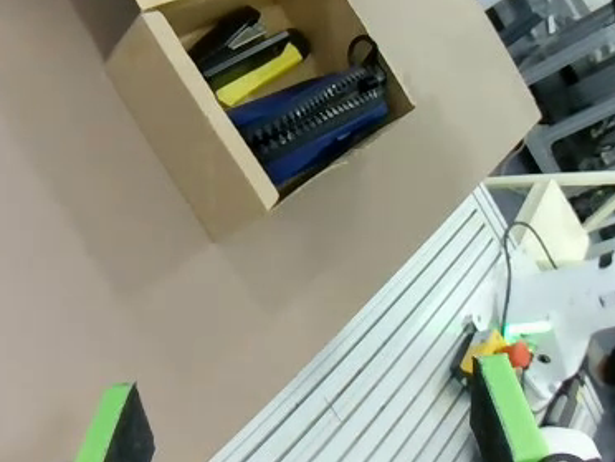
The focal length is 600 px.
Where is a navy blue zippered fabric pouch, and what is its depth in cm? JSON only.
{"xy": [323, 118], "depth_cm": 49.6}
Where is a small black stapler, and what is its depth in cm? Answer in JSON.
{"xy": [222, 33], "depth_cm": 56.1}
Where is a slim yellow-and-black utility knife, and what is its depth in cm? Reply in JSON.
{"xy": [260, 73], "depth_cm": 58.4}
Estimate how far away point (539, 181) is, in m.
1.39
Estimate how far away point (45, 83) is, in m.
0.45
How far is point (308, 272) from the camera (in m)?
0.57
